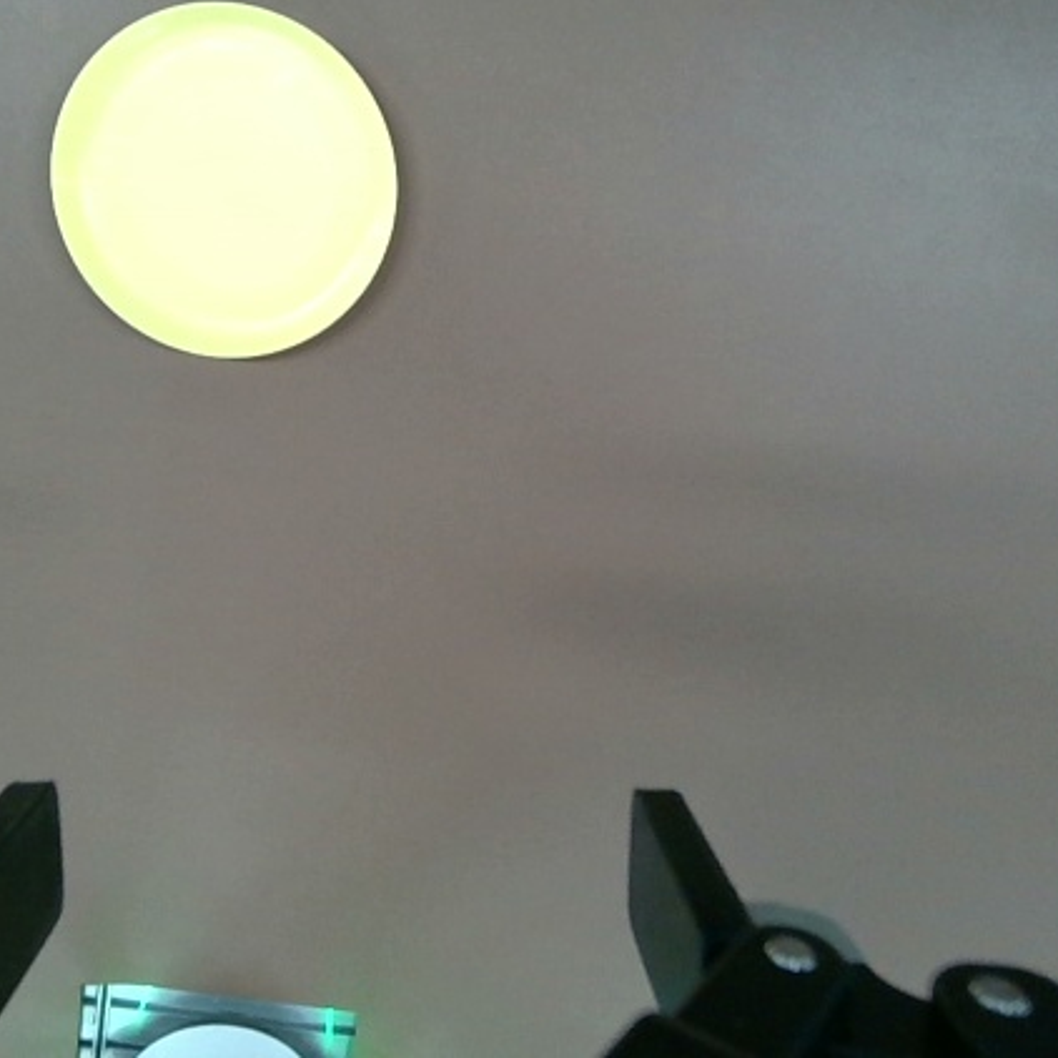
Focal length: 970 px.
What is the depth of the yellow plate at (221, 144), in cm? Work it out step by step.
Physical span ≈ 18.6 cm
Opposite edges: (223, 3), (223, 357)
Span in the image = 357 - 3 = 354 px
Distance = focal length * physical span / span in the image = 970 * 18.6 / 354 = 51.0 cm
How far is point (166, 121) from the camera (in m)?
0.526
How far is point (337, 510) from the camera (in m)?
0.590
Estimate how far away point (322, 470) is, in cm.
58.3
